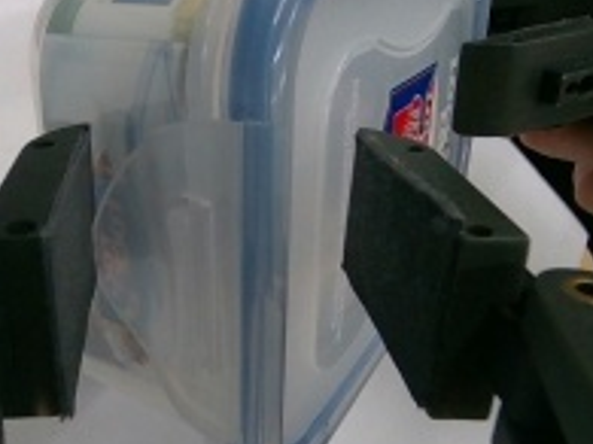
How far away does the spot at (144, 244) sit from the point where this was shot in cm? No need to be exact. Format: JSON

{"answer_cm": 12}

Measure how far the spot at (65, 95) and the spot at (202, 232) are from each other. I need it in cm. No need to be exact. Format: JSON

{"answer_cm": 4}

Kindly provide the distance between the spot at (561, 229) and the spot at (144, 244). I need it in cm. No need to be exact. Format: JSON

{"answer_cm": 38}

